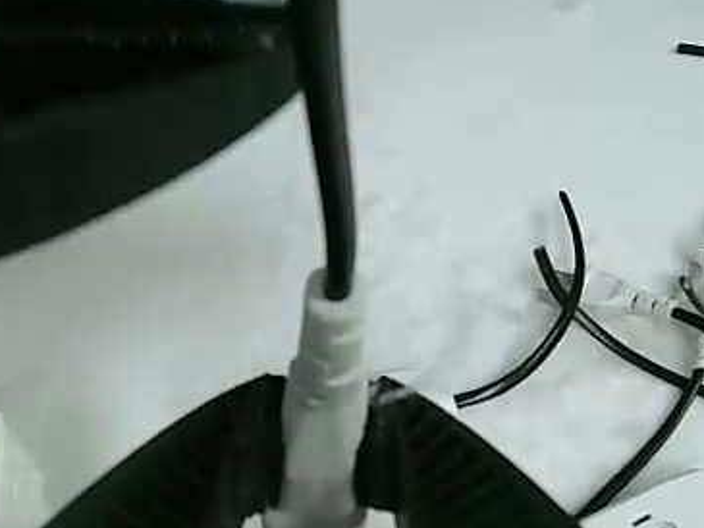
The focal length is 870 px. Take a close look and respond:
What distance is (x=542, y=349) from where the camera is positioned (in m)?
0.328

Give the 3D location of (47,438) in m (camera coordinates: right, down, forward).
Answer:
(-0.115, 0.066, 0.329)

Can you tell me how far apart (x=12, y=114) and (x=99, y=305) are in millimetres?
265

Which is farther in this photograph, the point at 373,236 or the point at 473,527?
the point at 373,236

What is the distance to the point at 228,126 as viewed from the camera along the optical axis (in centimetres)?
14.3

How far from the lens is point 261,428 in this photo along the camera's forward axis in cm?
11.5

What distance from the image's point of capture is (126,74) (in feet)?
0.435

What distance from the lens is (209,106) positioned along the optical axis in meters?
0.138

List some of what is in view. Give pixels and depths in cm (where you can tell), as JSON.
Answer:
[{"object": "two-prong plug", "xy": [323, 357], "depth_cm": 11.3}, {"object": "black cord", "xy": [307, 35]}]

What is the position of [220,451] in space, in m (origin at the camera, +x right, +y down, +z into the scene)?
(-0.016, 0.023, 0.108)

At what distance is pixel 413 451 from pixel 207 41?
0.241ft

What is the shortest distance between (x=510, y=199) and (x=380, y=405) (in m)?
0.283

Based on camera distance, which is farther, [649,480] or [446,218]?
[446,218]

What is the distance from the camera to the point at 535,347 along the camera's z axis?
0.339 meters

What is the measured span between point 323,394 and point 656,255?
28.3 centimetres

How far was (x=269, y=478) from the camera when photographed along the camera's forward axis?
11.9cm

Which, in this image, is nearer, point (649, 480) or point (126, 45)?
point (126, 45)

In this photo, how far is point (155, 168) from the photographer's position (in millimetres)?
134
